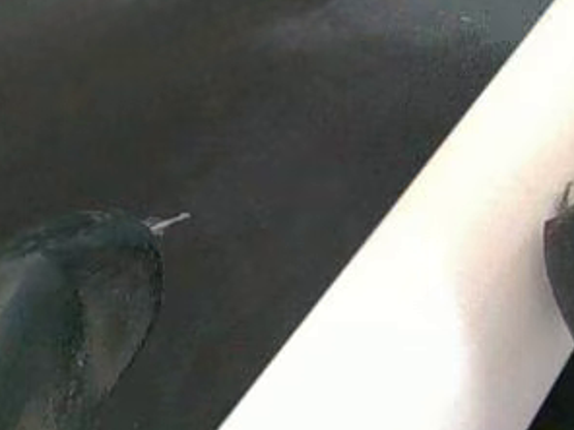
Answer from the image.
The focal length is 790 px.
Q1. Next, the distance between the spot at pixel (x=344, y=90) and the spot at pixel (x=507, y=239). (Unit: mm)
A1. 92

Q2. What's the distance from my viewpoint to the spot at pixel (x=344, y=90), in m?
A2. 0.189

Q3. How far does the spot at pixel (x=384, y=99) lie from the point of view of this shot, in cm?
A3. 18.3

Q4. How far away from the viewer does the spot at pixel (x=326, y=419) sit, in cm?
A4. 9.5

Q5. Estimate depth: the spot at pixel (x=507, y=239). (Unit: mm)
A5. 104

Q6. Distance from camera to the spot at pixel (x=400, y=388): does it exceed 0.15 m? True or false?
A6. false

